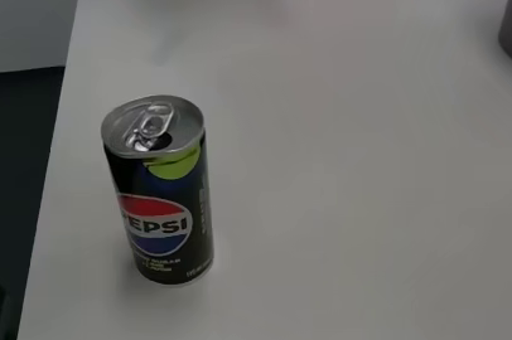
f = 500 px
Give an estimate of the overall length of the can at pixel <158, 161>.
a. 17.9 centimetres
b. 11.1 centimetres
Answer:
b
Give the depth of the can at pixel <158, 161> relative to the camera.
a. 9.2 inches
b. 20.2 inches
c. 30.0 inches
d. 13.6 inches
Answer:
a
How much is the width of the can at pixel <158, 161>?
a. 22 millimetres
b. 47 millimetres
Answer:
b
